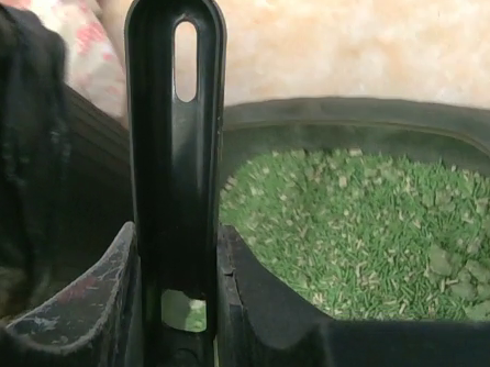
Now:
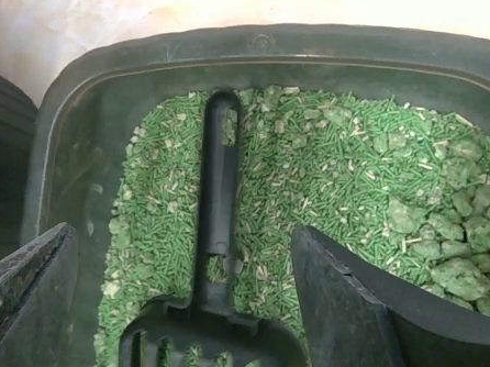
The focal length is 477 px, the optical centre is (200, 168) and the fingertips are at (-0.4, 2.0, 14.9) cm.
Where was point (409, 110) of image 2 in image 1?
[455, 172]
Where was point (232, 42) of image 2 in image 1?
[291, 108]
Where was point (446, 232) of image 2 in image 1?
[480, 276]
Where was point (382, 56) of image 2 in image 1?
[398, 120]
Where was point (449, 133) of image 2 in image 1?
out of view
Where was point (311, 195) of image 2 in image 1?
[365, 238]
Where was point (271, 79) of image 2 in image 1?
[338, 142]
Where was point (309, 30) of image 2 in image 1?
[347, 101]
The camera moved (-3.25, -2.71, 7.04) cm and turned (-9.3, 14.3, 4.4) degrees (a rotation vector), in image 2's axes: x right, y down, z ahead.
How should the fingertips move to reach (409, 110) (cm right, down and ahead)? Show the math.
Match in image 1: (455, 172)
Lens distortion: small
Corrected for the turn = (455, 172) rotated by (9.3, -14.3, -4.4) degrees = (317, 83)
Parallax in x = 317 - 409 = -92 px
Pixels from centre = 317 - 200 = 117 px
Depth = (focal length * move right - pixels from centre * move ahead) / parallax = (477 * (-3.25) - 117 * 7.04) / (-92) = (-1550.25 - 823.68) / (-92) = -2373.93 / (-92) = 25.8 cm
Right of the camera = (x - centre x) * depth / focal length = (409 - 200) * 25.8 / 477 = 11.3 cm
Down from the camera = (y - centre y) * depth / focal length = (110 - 168) * 25.8 / 477 = -3.1 cm
From the fingertips = (right, down, depth) - fingertips = (11.3, -3.1, 25.8) - (-0.4, 2.0, 14.9) = (11.7, -5.1, 10.9) cm
Is that point where the fingertips would close? no
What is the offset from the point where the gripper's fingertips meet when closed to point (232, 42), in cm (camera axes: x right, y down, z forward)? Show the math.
Match in image 1: (291, 108)
Lens distortion: small
Corrected for the turn = (291, 108) rotated by (9.3, -14.3, -4.4) degrees = (164, 26)
Parallax in x = 164 - 232 = -68 px
Pixels from centre = 164 - 200 = -36 px
Depth = (focal length * move right - pixels from centre * move ahead) / parallax = (477 * (-3.25) - (-36) * 7.04) / (-68) = (-1550.25 - (-253.44)) / (-68) = -1296.81 / (-68) = 19.1 cm
Right of the camera = (x - centre x) * depth / focal length = (232 - 200) * 19.1 / 477 = 1.3 cm
Down from the camera = (y - centre y) * depth / focal length = (42 - 168) * 19.1 / 477 = -5.0 cm
From the fingertips = (right, down, depth) - fingertips = (1.3, -5.0, 19.1) - (-0.4, 2.0, 14.9) = (1.7, -7.0, 4.2) cm
Is that point where the fingertips would close? no
